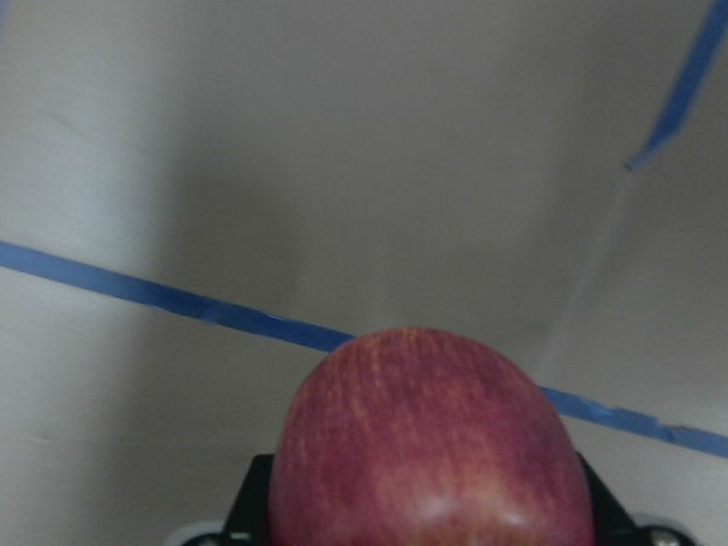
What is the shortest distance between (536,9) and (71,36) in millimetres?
164

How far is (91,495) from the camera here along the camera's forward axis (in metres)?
0.243

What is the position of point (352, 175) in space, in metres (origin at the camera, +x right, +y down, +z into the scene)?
(-0.005, -0.037, 0.211)

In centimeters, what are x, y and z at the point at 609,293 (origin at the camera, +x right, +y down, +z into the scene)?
(10.1, 0.8, 22.6)

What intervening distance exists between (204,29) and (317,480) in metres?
0.158

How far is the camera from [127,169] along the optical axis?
0.681 feet

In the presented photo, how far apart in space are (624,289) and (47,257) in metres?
0.228

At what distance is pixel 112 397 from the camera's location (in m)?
0.231

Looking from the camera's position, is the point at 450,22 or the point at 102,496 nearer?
the point at 450,22

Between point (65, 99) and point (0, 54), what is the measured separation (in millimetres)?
25

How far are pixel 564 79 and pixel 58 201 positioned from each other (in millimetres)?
193

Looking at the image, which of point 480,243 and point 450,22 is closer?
point 450,22

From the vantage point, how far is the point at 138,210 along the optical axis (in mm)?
211

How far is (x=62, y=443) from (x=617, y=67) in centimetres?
26.7

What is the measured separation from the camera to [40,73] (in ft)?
0.649

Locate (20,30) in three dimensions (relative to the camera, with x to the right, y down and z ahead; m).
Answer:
(-0.119, -0.084, 0.194)

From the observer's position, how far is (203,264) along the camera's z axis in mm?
218

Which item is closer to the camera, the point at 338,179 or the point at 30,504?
the point at 338,179

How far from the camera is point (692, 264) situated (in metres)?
0.224

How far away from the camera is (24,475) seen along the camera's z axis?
0.239 metres

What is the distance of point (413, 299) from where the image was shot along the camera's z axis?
0.735 feet
